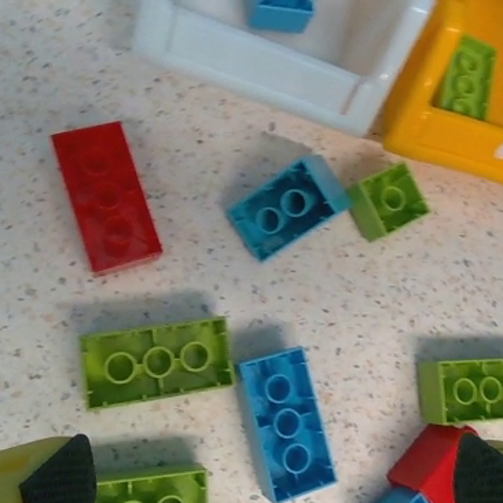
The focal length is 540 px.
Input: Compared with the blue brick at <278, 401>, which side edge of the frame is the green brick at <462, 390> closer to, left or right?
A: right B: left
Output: A
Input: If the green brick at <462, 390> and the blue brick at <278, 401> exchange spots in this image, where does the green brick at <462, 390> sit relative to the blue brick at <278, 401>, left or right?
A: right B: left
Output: B
